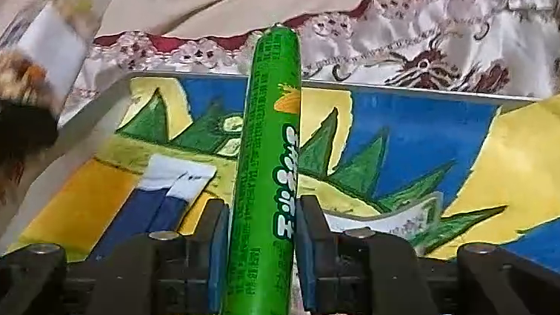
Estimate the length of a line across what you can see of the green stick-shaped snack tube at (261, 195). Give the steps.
True size ≈ 1.7 cm
Endpoints: (233, 193), (298, 199)
Size in the image = sqrt((298 - 233)^2 + (199 - 193)^2) = 65 px
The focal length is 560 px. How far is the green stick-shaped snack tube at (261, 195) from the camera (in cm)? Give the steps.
Depth = focal length * true size / size in the image = 560 * 1.7 / 65 = 14.6 cm
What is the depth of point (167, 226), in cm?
30.2
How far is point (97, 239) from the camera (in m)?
0.309
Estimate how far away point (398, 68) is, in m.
0.476
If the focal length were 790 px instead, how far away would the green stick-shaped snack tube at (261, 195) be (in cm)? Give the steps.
Depth = focal length * true size / size in the image = 790 * 1.7 / 65 = 20.7 cm
